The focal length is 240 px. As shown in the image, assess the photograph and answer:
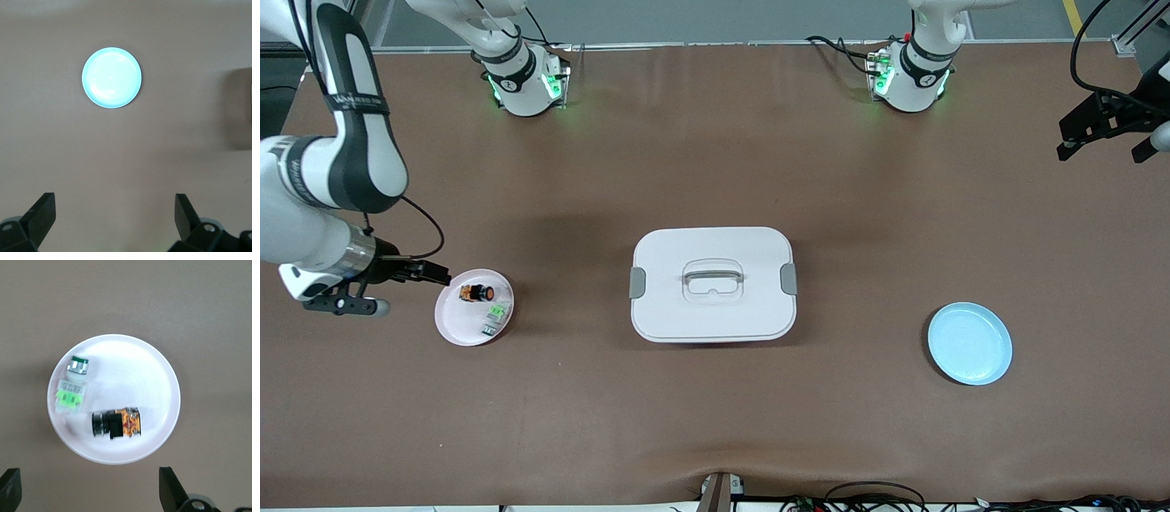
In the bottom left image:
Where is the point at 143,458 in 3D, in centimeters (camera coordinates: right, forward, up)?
(2.6, 36.3, -11.2)

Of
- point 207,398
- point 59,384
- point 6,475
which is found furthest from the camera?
point 207,398

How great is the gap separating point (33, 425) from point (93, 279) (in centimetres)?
23.0

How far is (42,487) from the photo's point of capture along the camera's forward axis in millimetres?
365

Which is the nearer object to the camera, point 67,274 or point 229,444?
point 67,274

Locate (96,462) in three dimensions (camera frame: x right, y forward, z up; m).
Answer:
(-0.045, 0.360, -0.117)

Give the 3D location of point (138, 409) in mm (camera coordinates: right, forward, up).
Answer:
(18, 348, -35)

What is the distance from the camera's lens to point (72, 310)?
1.055 feet

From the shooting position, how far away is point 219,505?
14.97 inches

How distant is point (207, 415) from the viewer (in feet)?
1.165

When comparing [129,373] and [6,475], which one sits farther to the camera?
[129,373]

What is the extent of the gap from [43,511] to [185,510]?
1.144 feet

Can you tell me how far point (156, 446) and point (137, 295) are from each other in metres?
0.214

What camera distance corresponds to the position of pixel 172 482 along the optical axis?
0.129 metres

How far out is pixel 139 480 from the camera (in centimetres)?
36.9

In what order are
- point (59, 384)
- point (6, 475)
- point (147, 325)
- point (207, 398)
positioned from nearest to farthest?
point (6, 475) → point (59, 384) → point (147, 325) → point (207, 398)

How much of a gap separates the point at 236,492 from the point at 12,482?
358mm

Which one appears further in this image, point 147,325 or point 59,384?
point 147,325

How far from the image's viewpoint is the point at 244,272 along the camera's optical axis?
0.322 metres

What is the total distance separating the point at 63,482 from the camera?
1.197 feet

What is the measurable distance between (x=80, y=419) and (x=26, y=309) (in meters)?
0.176

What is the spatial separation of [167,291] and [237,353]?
0.129 metres

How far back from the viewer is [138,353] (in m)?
0.329
